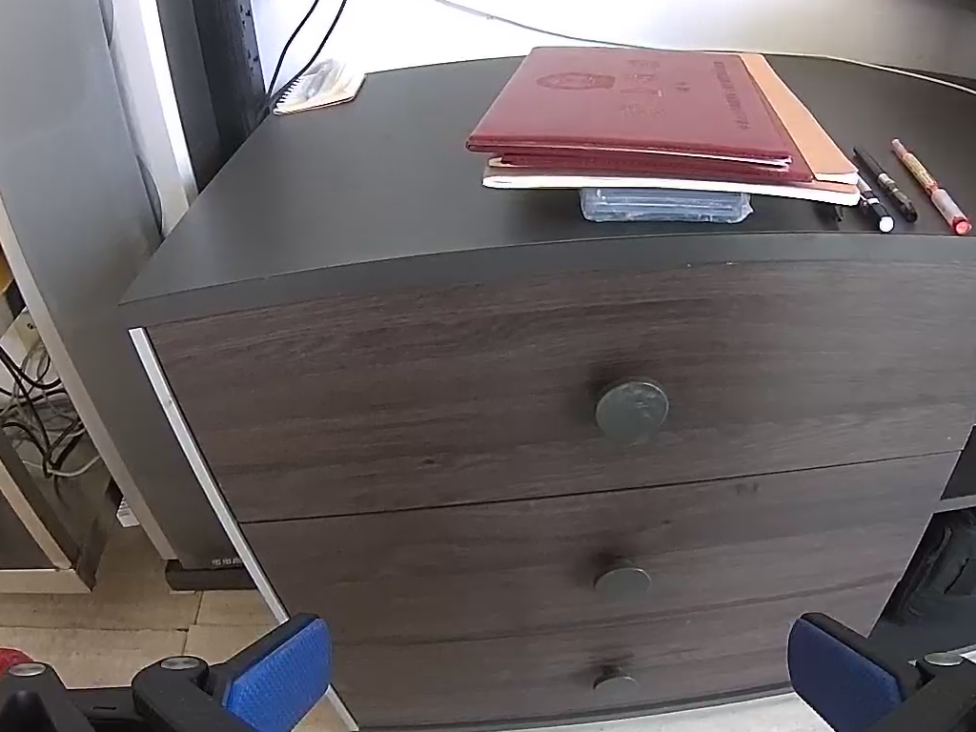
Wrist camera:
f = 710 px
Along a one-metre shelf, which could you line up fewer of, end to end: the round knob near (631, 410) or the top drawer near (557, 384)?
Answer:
The top drawer.
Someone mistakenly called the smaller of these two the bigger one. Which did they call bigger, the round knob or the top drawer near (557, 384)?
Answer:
The round knob.
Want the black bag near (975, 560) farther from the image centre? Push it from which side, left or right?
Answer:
Left.
